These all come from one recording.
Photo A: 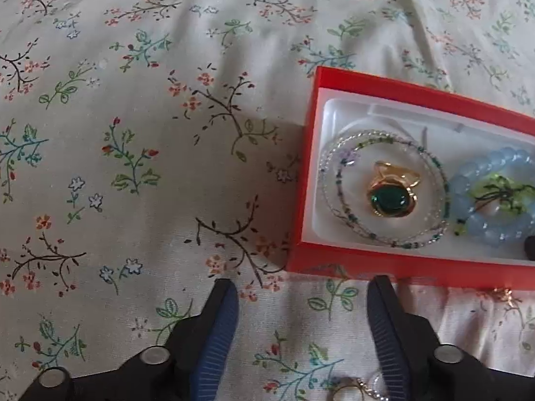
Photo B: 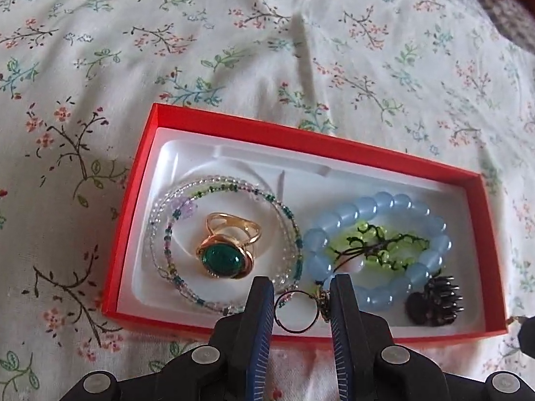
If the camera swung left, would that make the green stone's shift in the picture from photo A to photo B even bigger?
no
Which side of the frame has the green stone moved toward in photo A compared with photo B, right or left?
right
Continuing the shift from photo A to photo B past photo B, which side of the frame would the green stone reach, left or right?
left
